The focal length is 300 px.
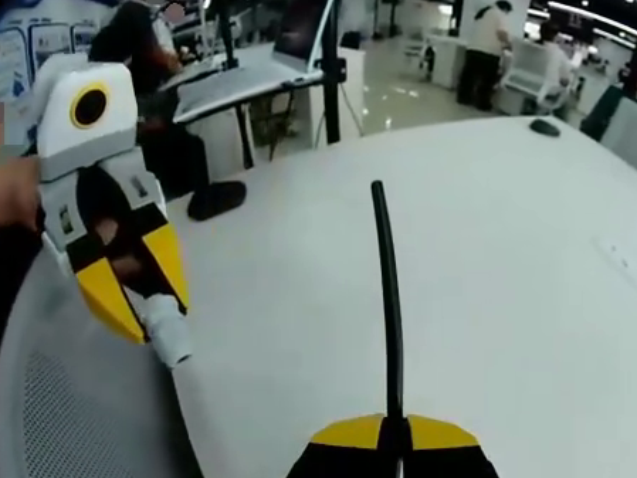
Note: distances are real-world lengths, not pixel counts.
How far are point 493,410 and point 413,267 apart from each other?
0.181 m

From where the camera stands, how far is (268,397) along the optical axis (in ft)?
0.778

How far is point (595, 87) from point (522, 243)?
545.8 cm

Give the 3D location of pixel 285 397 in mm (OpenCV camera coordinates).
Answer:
(-34, 136, 236)

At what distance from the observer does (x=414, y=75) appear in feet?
12.719

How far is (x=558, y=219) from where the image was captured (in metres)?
0.369

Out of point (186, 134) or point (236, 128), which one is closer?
point (186, 134)

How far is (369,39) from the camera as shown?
4514 mm

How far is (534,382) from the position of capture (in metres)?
0.203

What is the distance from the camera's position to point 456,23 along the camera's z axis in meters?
3.710

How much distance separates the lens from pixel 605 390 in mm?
169

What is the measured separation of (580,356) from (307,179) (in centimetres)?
46.0

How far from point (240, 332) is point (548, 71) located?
3.028 metres

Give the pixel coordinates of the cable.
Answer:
(386, 302)

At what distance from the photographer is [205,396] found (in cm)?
24.3

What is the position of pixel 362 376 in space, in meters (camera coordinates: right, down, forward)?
(0.035, 0.120, 0.242)

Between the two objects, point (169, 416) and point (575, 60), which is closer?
point (169, 416)
